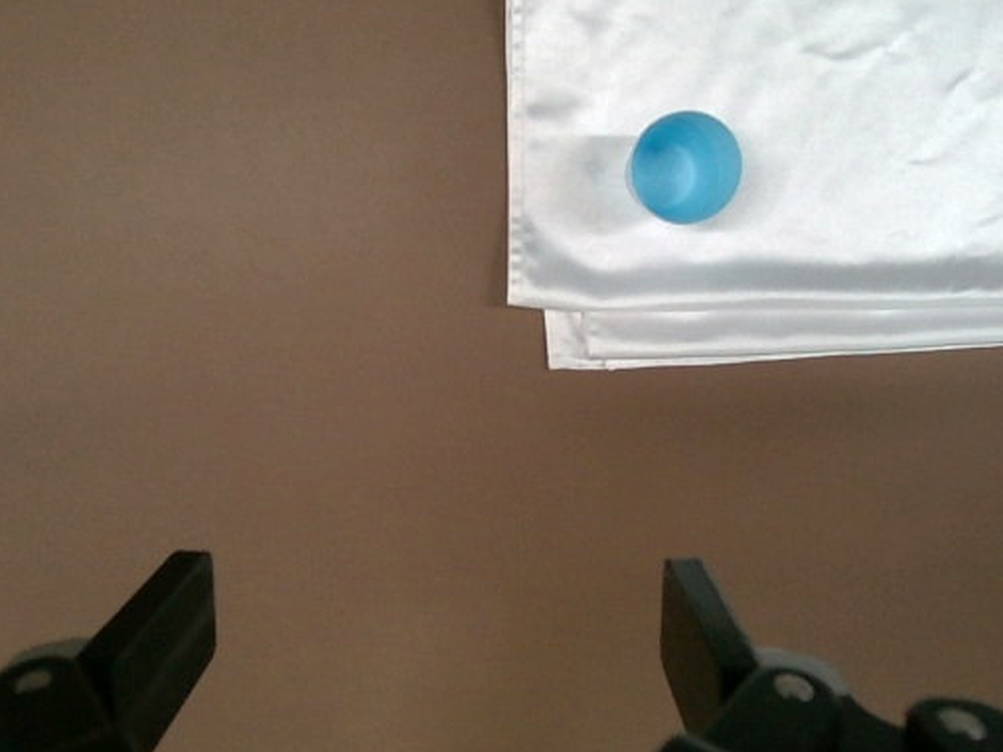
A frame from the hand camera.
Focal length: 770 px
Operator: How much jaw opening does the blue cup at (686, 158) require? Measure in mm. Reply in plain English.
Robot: Edge to edge, the blue cup at (686, 158) spans 79 mm.
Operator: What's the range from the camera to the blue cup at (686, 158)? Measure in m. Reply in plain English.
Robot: The blue cup at (686, 158) has a depth from the camera of 0.539 m.
